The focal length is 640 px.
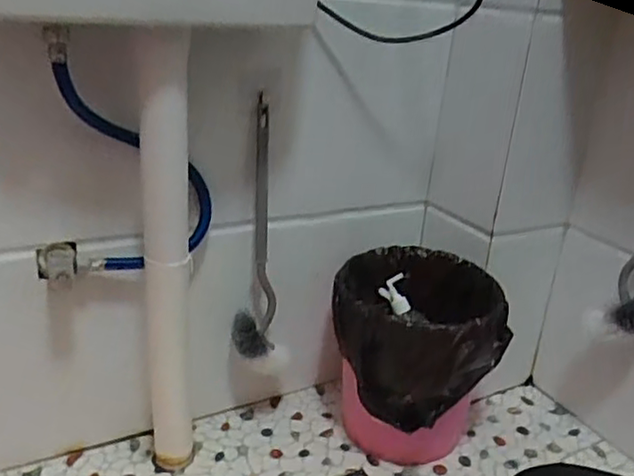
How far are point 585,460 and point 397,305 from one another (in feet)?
1.162

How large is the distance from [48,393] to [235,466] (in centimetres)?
26.2

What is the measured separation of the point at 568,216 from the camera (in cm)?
99.4

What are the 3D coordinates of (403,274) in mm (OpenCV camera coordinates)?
(136, 58, 1007)

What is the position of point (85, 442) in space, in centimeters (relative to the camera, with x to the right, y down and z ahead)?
(-31.3, 27.6, 87.8)

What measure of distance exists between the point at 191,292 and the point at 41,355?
196 mm

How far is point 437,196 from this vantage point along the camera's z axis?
111.7cm

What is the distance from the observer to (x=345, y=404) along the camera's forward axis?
100.2 cm

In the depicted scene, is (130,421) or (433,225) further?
(433,225)

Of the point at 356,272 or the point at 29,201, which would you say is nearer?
the point at 29,201

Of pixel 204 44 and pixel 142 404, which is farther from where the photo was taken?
pixel 142 404

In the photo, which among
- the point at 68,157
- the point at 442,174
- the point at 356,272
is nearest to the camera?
the point at 68,157

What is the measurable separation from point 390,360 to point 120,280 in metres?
0.359

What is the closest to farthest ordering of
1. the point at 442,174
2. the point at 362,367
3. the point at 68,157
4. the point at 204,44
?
the point at 204,44 → the point at 68,157 → the point at 362,367 → the point at 442,174

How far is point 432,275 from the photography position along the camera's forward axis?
993mm

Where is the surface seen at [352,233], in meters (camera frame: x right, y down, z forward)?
(0.055, -0.006, 1.003)

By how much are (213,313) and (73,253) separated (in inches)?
8.29

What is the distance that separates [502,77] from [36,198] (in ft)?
2.385

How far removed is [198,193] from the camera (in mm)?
810

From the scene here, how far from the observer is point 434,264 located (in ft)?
3.280

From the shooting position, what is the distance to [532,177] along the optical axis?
934 millimetres

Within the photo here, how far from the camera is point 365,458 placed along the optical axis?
2.996 feet

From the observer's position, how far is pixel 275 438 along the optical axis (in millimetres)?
947
